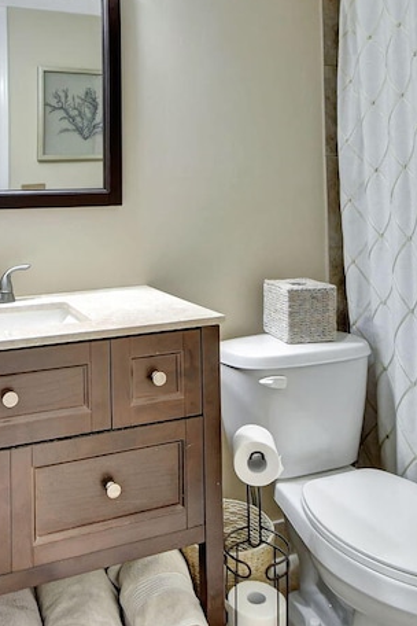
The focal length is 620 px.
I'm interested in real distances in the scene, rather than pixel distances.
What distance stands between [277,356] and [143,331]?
554mm

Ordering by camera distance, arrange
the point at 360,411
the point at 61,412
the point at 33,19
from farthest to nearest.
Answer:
the point at 360,411 > the point at 33,19 > the point at 61,412

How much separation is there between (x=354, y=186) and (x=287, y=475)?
96cm

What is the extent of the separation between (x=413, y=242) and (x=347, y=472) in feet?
2.26

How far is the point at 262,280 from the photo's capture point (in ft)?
7.08

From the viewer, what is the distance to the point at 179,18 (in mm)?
1888

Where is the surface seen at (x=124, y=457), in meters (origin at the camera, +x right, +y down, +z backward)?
(-0.19, 0.31, -1.45)

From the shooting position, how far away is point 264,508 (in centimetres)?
225

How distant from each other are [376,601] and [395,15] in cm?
158

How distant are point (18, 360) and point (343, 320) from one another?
1311 millimetres

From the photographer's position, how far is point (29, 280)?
5.89 feet

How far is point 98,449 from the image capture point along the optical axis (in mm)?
1412

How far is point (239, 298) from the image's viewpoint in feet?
6.97

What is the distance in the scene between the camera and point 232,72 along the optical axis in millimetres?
1999

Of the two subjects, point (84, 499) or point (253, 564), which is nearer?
point (84, 499)

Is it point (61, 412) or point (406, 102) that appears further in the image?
point (406, 102)

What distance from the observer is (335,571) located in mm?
1589

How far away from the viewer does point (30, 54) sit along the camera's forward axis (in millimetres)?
1695

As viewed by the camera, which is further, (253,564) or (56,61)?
(253,564)

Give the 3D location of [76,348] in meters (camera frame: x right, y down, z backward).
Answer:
(-0.29, 0.07, -1.35)

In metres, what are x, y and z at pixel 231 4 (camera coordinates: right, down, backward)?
(0.08, -1.02, -1.96)

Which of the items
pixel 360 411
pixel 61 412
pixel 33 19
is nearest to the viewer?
pixel 61 412

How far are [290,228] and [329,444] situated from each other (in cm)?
72
